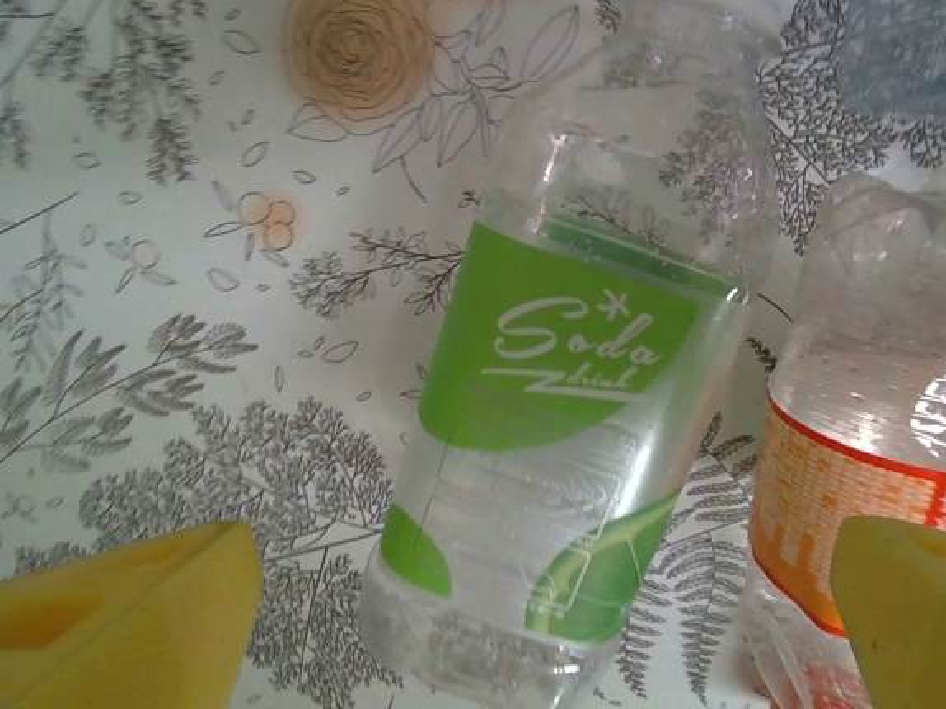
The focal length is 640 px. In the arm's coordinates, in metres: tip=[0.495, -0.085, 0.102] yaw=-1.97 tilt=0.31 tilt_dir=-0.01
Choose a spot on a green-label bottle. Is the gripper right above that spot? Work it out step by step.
Green-label bottle: pixel (561, 413)
Going straight down, the gripper lands at: (559, 480)
Error right in the picture ≈ 0.000 m
Error up in the picture ≈ 0.013 m
Picture right, in the arm's axes = (cos(yaw), sin(yaw)) = (cos(-1.97), sin(-1.97)) = (-0.389, -0.921)
Picture up, in the arm's axes = (-sin(yaw), cos(yaw)) = (0.921, -0.389)
Move = error right * picture right + error up * picture up = 0.000 * (-0.389, -0.921) + 0.013 * (0.921, -0.389) = (0.012, -0.005) m
Goal = tip + move = (0.495, -0.085) + (0.012, -0.005) = (0.507, -0.090) m
Length of the move = sqrt(0.012^2 + (-0.005)^2) = 0.013 m
Lined up (within 0.02 m)? 0.013 < 0.02, so yes
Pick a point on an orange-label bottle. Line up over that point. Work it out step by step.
Orange-label bottle: pixel (923, 413)
Going straight down, the gripper lands at: (559, 480)
Error right in the picture ≈ 0.064 m
Error up in the picture ≈ 0.012 m
Picture right, in the arm's axes = (cos(yaw), sin(yaw)) = (cos(-1.97), sin(-1.97)) = (-0.389, -0.921)
Picture up, in the arm's axes = (-sin(yaw), cos(yaw)) = (0.921, -0.389)
Move = error right * picture right + error up * picture up = 0.064 * (-0.389, -0.921) + 0.012 * (0.921, -0.389) = (-0.014, -0.064) m
Goal = tip + move = (0.495, -0.085) + (-0.014, -0.064) = (0.481, -0.149) m
Length of the move = sqrt((-0.014)^2 + (-0.064)^2) = 0.066 m
Lined up to begin with (within 0.02 m)? 0.066 >= 0.02, so no
